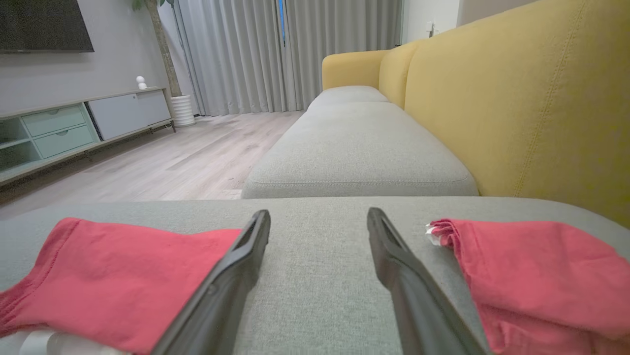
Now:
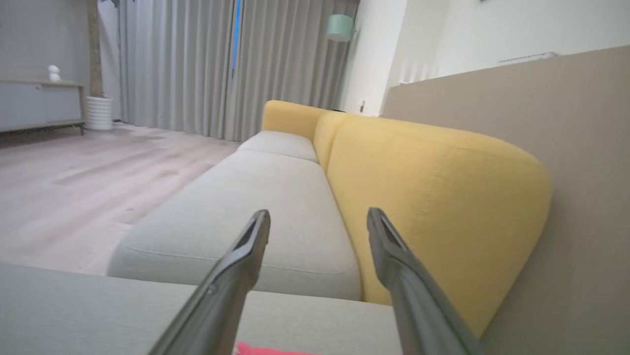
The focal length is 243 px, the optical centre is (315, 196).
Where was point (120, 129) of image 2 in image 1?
[201, 121]
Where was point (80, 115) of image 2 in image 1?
[169, 114]
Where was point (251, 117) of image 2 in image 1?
[309, 83]
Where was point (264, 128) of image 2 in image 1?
[324, 87]
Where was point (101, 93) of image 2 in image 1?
[179, 92]
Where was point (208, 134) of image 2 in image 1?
[273, 109]
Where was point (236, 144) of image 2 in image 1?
[299, 112]
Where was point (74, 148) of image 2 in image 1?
[172, 142]
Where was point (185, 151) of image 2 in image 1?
[258, 127]
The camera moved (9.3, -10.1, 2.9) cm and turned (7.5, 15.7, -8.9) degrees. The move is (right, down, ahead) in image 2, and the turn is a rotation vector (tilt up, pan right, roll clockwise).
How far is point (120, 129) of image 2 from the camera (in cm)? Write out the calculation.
In image 1: (201, 121)
Lens distortion: small
Corrected for the turn = (201, 121) rotated by (-7.5, -15.7, 8.9) degrees = (126, 120)
Disparity in y = 120 − 129 = -9 px, too small to triangulate
Depth ≈ 289.1 cm
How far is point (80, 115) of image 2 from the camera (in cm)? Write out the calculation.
In image 1: (169, 114)
Lens distortion: too large to triangulate
Depth ≈ 227.7 cm
